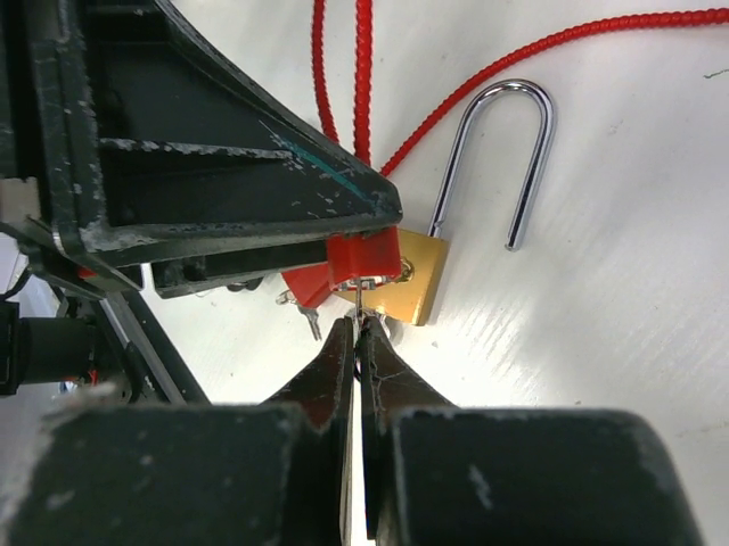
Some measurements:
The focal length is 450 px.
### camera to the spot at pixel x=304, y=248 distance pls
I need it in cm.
It's 16.1 cm away.

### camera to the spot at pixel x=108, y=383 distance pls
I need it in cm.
That's 41.6 cm.

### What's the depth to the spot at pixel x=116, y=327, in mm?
I'd estimate 433 mm.

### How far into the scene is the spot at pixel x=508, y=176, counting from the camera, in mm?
About 211 mm from the camera.

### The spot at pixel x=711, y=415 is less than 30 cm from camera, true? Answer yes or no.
yes

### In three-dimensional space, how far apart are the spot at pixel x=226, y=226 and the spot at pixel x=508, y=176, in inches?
roughly 5.8 in

